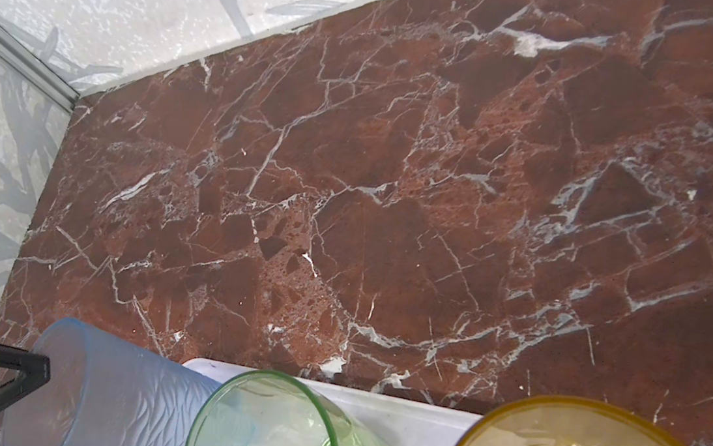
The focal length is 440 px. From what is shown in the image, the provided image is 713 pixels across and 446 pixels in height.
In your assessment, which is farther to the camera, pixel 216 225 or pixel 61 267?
pixel 61 267

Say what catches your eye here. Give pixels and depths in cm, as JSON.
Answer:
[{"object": "tall blue-grey tumbler", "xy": [115, 413], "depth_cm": 21.0}]

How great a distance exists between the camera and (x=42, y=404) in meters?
0.217

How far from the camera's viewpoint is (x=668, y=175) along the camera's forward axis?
329 millimetres

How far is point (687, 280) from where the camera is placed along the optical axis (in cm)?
29.6

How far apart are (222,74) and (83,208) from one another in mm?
259

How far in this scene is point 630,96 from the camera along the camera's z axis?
1.191 feet

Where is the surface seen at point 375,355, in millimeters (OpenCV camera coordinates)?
(13, 95, 335)

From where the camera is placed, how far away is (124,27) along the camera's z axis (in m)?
0.626

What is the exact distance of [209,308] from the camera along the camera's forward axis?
16.18 inches

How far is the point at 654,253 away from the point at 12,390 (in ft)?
1.295

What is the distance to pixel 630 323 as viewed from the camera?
29.4 cm

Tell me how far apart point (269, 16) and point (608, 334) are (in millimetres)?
501

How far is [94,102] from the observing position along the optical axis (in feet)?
2.223

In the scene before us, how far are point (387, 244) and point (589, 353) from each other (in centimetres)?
15.5

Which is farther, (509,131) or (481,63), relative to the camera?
(481,63)

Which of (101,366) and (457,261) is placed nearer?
(101,366)

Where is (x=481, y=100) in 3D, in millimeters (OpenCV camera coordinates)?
(99, -92, 407)
